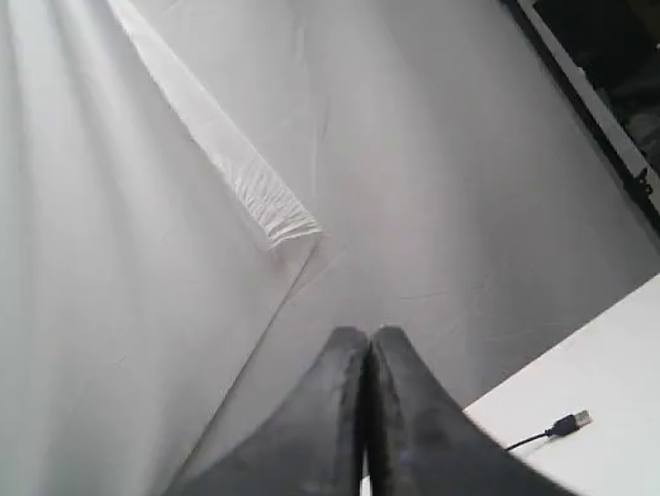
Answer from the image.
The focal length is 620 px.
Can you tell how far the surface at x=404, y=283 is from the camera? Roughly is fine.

In this image, the depth of the surface at x=404, y=283 is roughly 112 centimeters.

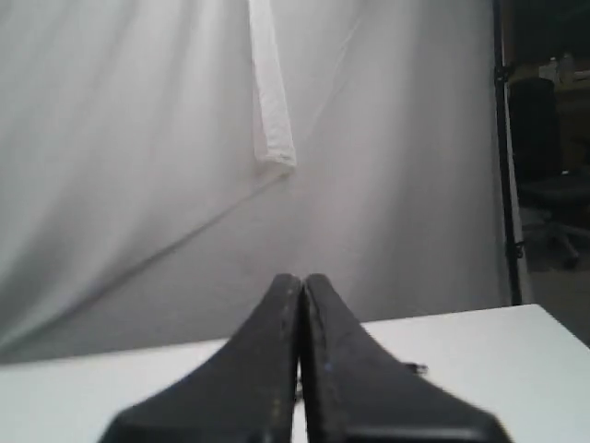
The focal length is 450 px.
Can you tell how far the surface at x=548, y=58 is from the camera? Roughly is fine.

In this image, the depth of the surface at x=548, y=58 is roughly 308 centimeters.

